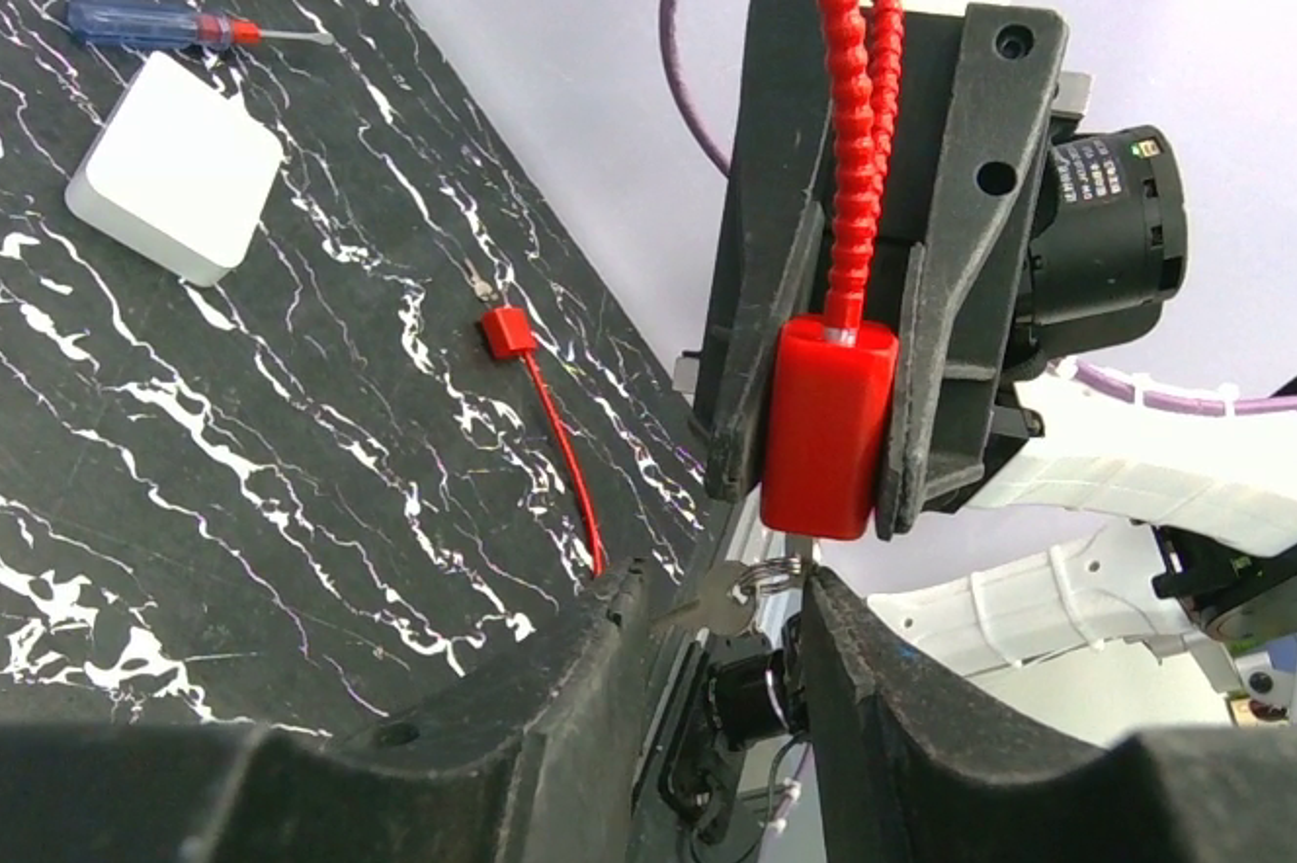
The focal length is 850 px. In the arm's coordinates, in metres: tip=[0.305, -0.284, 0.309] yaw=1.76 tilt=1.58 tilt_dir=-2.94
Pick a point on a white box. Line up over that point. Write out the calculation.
White box: pixel (176, 168)
Spot straight below the gripper: (721, 577)
Offset right in the image ≈ -0.084 m
Offset up in the image ≈ 0.287 m
Image right, in the arm's axes = (cos(yaw), sin(yaw)) = (cos(1.76), sin(1.76)) = (-0.188, 0.982)
Image up, in the arm's axes = (-sin(yaw), cos(yaw)) = (-0.982, -0.188)
Move = offset right × image right + offset up × image up = -0.084 × (-0.188, 0.982) + 0.287 × (-0.982, -0.188) = (-0.266, -0.136) m
Goal = tip + move = (0.305, -0.284) + (-0.266, -0.136) = (0.039, -0.420) m
Length of the move = √((-0.266)² + (-0.136)²) = 0.299 m
Lined up to begin with (within 0.02 m)? 0.299 ≥ 0.02, so no
